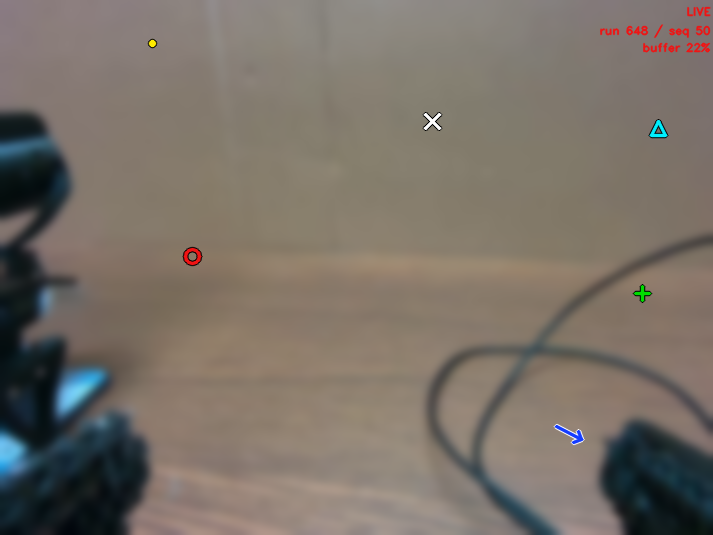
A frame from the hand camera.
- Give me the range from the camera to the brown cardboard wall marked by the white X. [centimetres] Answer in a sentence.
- From where the picture was taken, the brown cardboard wall marked by the white X is about 56.4 centimetres away.
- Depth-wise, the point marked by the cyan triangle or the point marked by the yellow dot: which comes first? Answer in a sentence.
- In the comparison between the point marked by the cyan triangle and the point marked by the yellow dot, the closer to the camera is the point marked by the cyan triangle.
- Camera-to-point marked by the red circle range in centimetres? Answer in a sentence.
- The point marked by the red circle has a depth from the camera of 67.1 centimetres.
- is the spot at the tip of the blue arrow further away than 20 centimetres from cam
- Yes
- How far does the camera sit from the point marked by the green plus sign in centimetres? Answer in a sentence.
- The z-distance from the camera to the point marked by the green plus sign is 50.5 centimetres.
